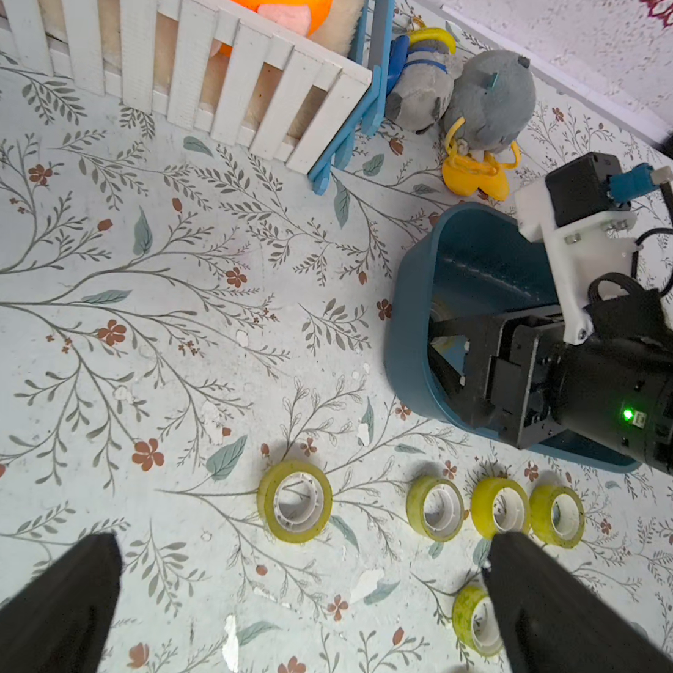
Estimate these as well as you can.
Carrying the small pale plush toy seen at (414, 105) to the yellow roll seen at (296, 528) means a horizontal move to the left in the frame.
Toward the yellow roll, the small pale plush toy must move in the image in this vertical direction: down.
